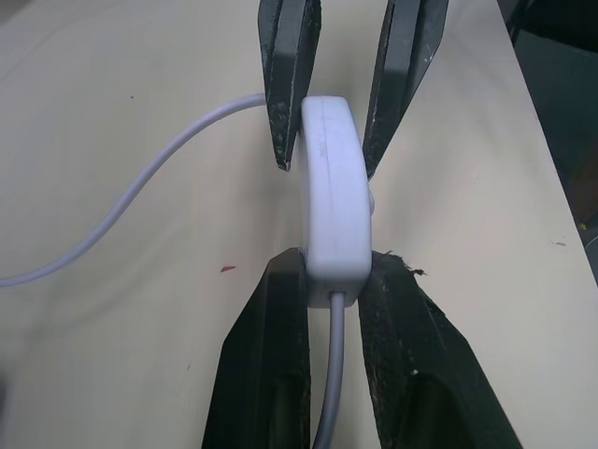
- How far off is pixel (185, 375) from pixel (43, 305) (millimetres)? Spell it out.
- Seventy-nine millimetres.
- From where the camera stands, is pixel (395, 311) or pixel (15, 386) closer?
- Pixel (395, 311).
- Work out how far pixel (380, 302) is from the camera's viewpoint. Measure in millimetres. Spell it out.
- Seventy-two millimetres.
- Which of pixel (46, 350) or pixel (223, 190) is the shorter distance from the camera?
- Pixel (46, 350).
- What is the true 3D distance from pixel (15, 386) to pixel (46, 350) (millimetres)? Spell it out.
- Sixteen millimetres.
